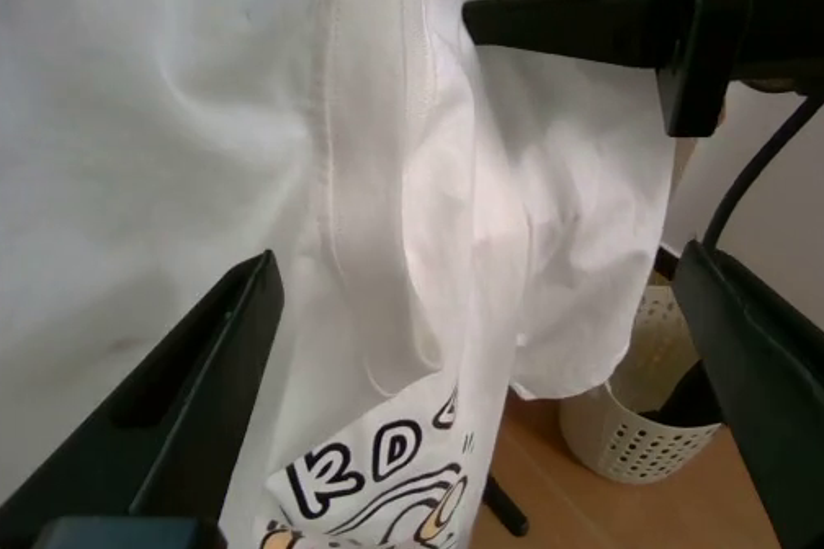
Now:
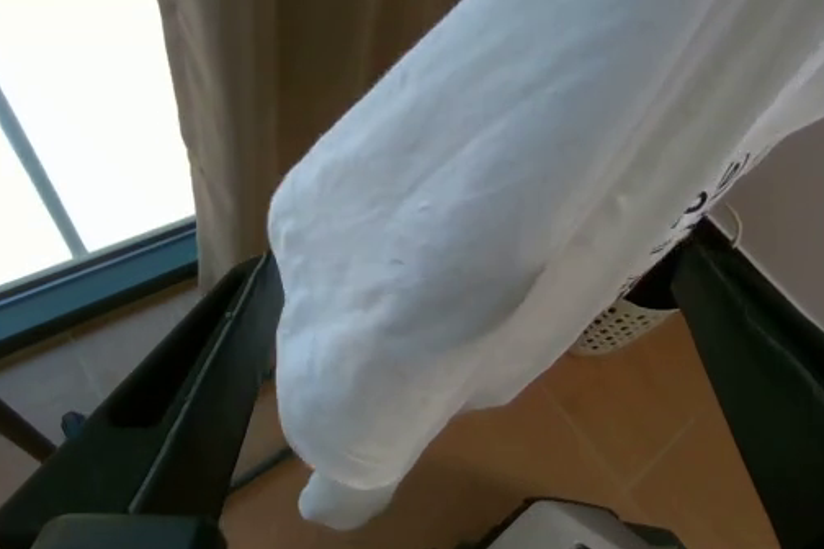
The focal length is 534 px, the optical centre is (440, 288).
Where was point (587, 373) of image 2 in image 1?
[642, 505]
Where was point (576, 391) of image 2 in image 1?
[631, 528]
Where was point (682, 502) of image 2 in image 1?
out of view
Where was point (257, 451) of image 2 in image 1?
out of view
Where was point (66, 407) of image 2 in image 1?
out of view
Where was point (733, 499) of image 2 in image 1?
out of view
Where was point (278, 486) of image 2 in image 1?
out of view
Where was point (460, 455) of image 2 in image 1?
out of view
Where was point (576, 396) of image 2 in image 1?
[631, 534]
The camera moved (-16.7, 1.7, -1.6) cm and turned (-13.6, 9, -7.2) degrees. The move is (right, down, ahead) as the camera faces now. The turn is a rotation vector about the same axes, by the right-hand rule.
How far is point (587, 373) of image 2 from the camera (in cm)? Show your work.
Match in image 1: (642, 505)
Lens distortion: small
Corrected for the turn = (642, 505) rotated by (13.6, -9, 7.2) degrees = (523, 378)
Parallax in x = 523 − 587 = -64 px
Pixels from centre = 523 − 440 = 83 px
Depth = (focal length × move right − pixels from centre × move ahead) / parallax = (534 × (-16.7) − 83 × (-1.6)) / (-64) = (-8917.8 − (-132.8)) / (-64) = -8785 / (-64) = 137.3 cm
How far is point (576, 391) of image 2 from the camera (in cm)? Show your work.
Match in image 1: (631, 528)
Lens distortion: small
Corrected for the turn = (631, 528) rotated by (13.6, -9, 7.2) degrees = (510, 396)
Parallax in x = 510 − 576 = -66 px
Pixels from centre = 510 − 440 = 70 px
Depth = (focal length × move right − pixels from centre × move ahead) / parallax = (534 × (-16.7) − 70 × (-1.6)) / (-66) = (-8917.8 − (-112)) / (-66) = -8805.8 / (-66) = 133.4 cm
